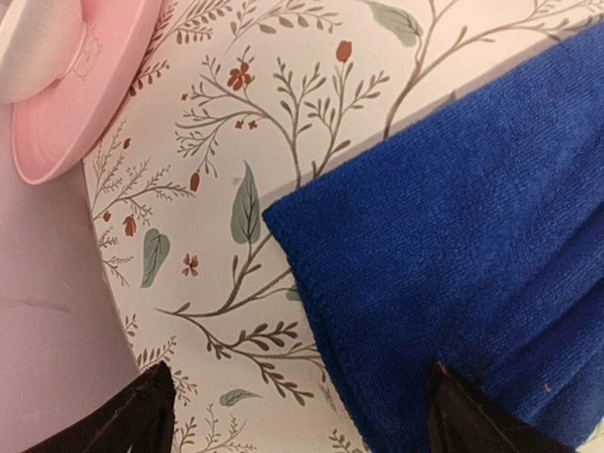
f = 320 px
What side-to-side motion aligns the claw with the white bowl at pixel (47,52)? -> 6.9 in left to line up with the white bowl.
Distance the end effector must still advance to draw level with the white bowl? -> About 4.9 in.
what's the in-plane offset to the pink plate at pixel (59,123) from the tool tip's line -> Move 7.3 in left and 2.9 in up to align with the pink plate.
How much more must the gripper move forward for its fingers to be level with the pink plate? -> Around 5.7 in to go.
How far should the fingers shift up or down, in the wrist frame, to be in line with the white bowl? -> Offset is 5.0 in up.
